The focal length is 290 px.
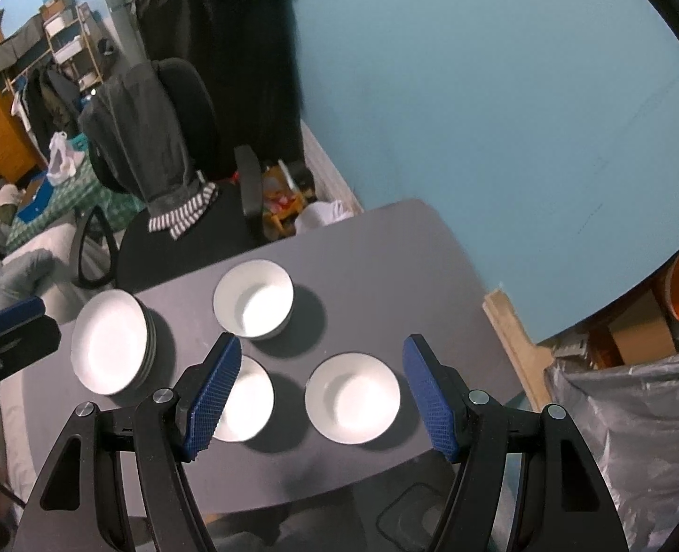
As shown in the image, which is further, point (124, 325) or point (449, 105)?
point (124, 325)

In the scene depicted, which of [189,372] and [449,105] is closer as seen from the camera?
[189,372]

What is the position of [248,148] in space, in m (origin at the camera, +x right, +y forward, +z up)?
(-0.229, 0.662, 0.323)

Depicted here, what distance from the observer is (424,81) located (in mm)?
343

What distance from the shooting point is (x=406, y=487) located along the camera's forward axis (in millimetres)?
801

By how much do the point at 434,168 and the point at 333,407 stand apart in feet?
1.27

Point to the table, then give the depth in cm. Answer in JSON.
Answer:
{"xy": [382, 253], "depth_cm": 44.6}

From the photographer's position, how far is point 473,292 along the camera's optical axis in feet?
1.36

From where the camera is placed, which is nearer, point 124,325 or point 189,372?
point 189,372

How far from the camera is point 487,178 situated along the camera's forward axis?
328mm

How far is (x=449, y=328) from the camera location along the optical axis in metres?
0.39

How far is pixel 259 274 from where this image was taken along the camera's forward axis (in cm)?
39.1

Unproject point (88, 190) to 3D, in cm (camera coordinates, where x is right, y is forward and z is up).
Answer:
(-128.9, 102.6, 43.4)

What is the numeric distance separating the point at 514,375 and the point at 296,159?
46.00 inches

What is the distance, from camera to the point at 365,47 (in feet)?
1.39

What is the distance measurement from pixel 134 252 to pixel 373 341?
736mm

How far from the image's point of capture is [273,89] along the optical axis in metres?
0.87

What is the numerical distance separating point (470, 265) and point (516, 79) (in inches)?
11.59
